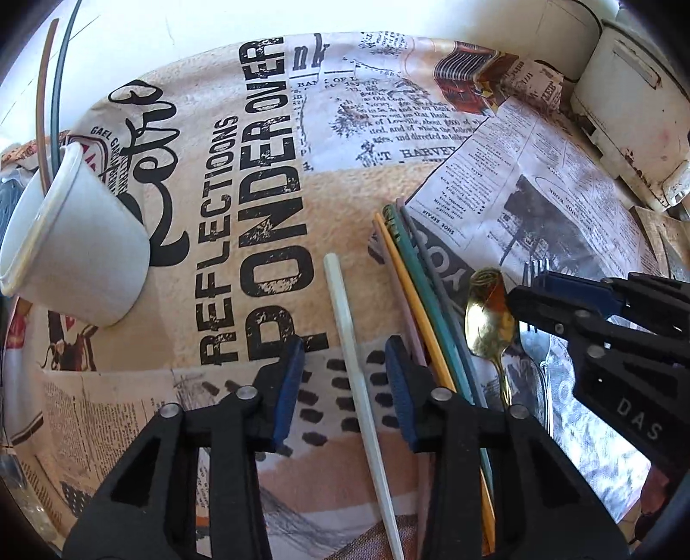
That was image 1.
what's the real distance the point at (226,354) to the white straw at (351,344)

About 0.065 meters.

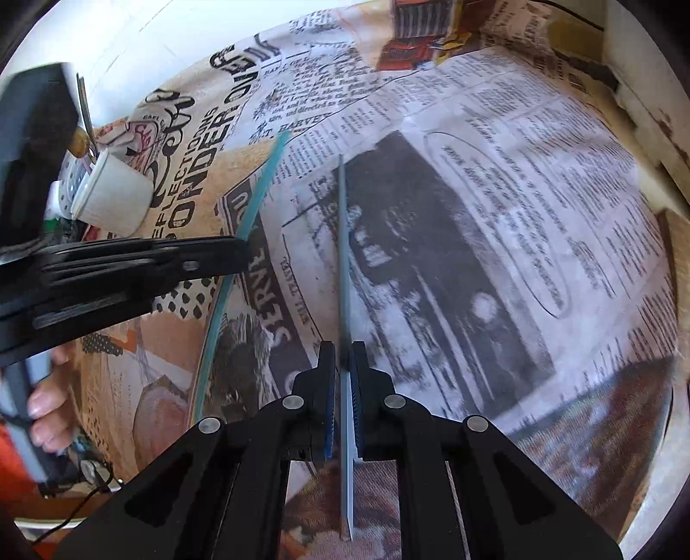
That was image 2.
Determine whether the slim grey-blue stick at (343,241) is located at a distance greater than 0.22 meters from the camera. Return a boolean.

False

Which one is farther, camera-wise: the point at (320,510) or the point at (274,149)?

The point at (274,149).

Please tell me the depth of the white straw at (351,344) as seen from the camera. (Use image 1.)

About 0.125 meters.

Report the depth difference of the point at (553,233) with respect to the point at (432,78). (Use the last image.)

About -0.051 meters.

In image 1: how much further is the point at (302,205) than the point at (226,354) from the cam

About 0.033 meters.

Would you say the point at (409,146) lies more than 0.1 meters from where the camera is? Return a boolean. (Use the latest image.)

True

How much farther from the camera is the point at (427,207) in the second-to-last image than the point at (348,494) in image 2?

0.048 meters.

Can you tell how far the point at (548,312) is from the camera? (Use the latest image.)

About 0.100 meters.

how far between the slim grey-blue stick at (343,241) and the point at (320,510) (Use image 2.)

About 0.160 meters.

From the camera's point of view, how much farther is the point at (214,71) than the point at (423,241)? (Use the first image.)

About 0.025 meters.

